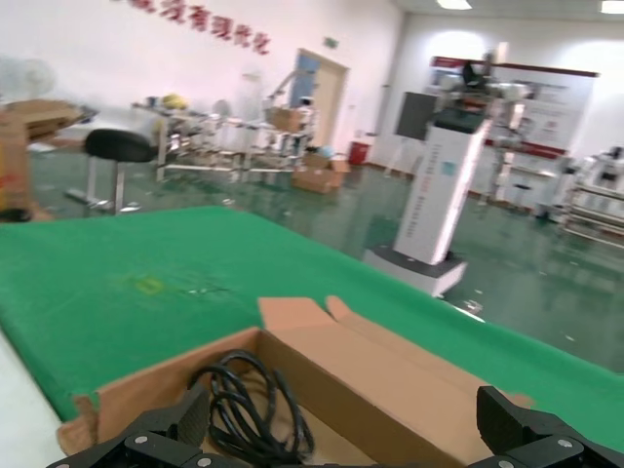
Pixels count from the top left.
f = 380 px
1. Check whether the spot at column 295, row 96 lies at a greater depth than the spot at column 420, row 176. Answer yes or no.
Yes.
2. What's farther from the viewpoint: the spot at column 261, row 426 or the spot at column 464, row 250?
The spot at column 464, row 250.
3. At what distance from the camera does the spot at column 552, row 305 appear?
2.94 metres.
4. Please compare the spot at column 133, row 53 and the spot at column 376, row 41 and say which is nearer to the camera.
The spot at column 133, row 53.
5. how far between the spot at column 261, row 426 and the spot at column 133, row 53
4.84 metres.
